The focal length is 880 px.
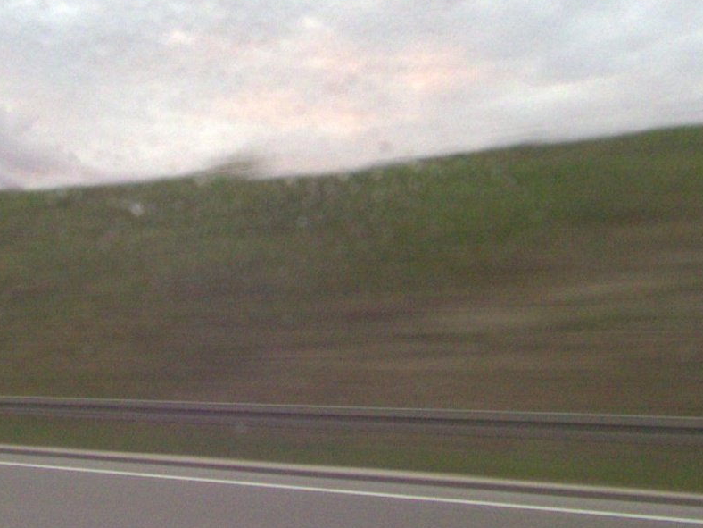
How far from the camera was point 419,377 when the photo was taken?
1491 cm

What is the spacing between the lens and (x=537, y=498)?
929 centimetres

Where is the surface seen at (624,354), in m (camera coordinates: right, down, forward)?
(4.12, 1.36, 14.29)

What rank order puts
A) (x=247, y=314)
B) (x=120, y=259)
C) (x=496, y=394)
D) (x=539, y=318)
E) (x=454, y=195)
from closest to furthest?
1. (x=496, y=394)
2. (x=539, y=318)
3. (x=247, y=314)
4. (x=454, y=195)
5. (x=120, y=259)

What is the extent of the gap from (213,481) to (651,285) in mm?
9091

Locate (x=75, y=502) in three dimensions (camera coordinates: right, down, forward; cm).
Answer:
(-274, 227, 826)

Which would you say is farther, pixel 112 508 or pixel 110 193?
pixel 110 193

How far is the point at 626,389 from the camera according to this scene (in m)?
13.5

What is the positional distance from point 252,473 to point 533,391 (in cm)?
516

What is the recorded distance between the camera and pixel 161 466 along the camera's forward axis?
11063 millimetres

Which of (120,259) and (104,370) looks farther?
(120,259)

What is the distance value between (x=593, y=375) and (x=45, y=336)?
1201 centimetres

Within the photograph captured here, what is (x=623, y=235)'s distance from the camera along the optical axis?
1747 cm

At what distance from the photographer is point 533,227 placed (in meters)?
18.3

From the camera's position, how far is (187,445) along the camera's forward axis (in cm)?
1314

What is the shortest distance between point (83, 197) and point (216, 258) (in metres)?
8.48

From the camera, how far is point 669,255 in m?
16.7

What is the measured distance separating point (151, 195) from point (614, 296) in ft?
45.8

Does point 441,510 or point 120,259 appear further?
point 120,259

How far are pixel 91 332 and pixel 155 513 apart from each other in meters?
11.7

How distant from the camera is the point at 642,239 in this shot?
17.0m

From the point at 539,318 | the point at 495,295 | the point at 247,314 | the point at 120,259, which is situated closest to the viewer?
the point at 539,318

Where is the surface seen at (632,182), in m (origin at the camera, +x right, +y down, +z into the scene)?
(5.50, -1.51, 18.88)
